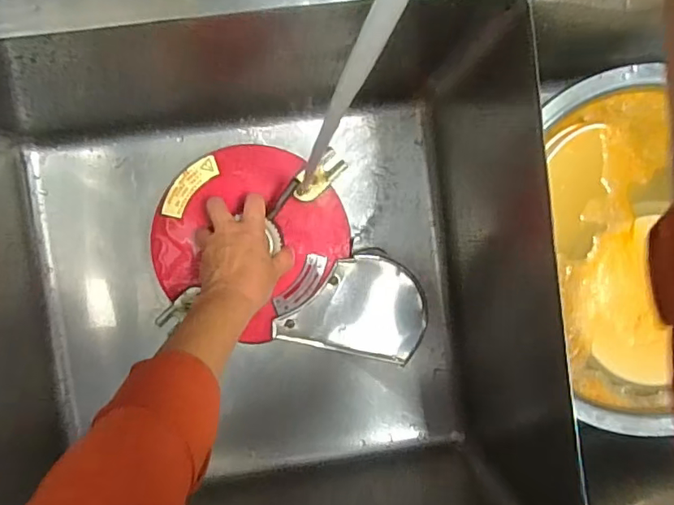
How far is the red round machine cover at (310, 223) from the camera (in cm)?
59.3
